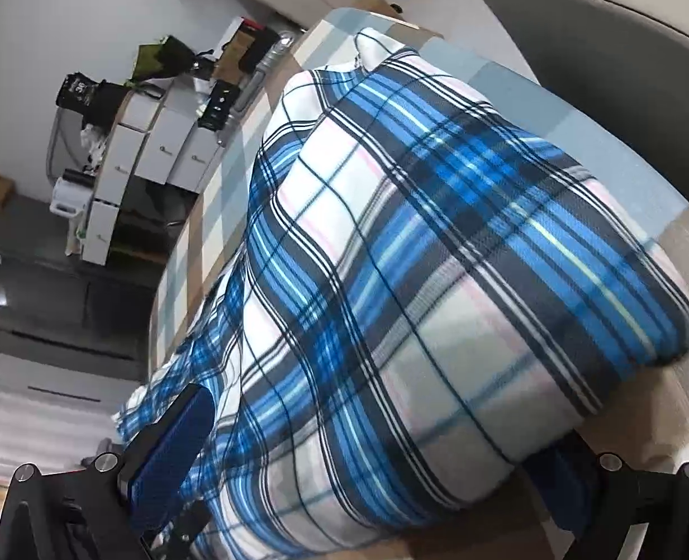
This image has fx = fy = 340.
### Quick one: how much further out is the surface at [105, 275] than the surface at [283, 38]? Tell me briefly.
In this image, the surface at [105, 275] is behind the surface at [283, 38] by roughly 661 mm.

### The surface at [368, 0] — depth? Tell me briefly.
The distance between the lens and the surface at [368, 0] is 945 mm.

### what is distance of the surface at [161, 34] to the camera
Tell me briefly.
Relative to the camera, the surface at [161, 34] sits at a depth of 1159 mm.

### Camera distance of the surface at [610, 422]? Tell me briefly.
The surface at [610, 422] lies at roughly 84 mm from the camera.

